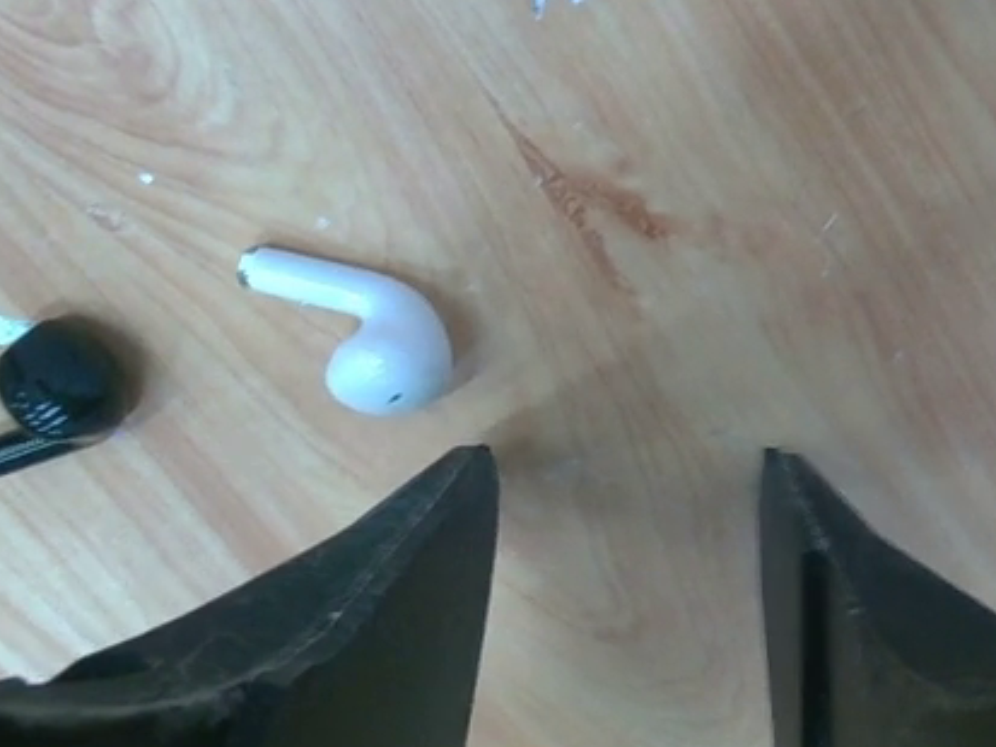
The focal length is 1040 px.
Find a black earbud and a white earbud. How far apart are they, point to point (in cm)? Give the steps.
Black earbud: at (59, 377), depth: about 14.3 cm
White earbud: at (391, 365), depth: about 14.3 cm
Difference in the image plane: about 4.7 cm
Depth difference = 14.3 - 14.3 = 0.0 cm
Total distance = sqrt(difference in the image plane^2 + depth difference^2) = sqrt(4.7^2 + 0.0^2) = 4.7 cm
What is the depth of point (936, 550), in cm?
15.6
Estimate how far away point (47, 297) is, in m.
0.148
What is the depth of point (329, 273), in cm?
14.2
